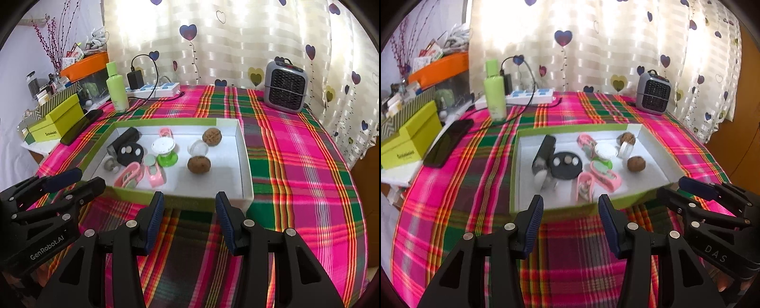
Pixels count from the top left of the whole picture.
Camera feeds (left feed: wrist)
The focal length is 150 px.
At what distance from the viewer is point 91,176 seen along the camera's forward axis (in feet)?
0.68

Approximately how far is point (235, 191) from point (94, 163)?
0.749 feet

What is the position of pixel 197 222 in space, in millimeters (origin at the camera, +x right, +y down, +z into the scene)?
(10, 71, 151)

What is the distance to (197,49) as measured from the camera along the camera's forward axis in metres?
0.40

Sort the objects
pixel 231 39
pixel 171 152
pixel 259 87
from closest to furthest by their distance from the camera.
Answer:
1. pixel 171 152
2. pixel 231 39
3. pixel 259 87

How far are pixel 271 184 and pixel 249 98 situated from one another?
30.6cm

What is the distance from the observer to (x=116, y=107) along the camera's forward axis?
14.40 inches

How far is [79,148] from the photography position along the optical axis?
28.0 centimetres

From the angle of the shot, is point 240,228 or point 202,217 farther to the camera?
point 202,217

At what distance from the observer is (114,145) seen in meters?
0.22

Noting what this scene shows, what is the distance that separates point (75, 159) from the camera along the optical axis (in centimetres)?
25.1

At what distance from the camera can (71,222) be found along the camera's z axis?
6.6cm

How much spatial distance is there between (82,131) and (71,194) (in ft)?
1.06

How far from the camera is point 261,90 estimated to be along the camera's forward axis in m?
0.45

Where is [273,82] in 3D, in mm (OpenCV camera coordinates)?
(211, -189, 282)

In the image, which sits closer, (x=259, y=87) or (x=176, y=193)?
(x=176, y=193)

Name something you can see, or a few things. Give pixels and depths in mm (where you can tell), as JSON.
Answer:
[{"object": "black disc", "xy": [130, 154], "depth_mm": 214}, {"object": "heart-print curtain", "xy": [237, 43], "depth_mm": 368}, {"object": "dark tube", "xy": [125, 140], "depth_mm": 232}, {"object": "table", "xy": [308, 154], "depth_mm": 205}, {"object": "white-topped green spool", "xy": [166, 151], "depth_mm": 191}, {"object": "clear round lid", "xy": [198, 148]}]

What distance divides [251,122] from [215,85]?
27.3 cm
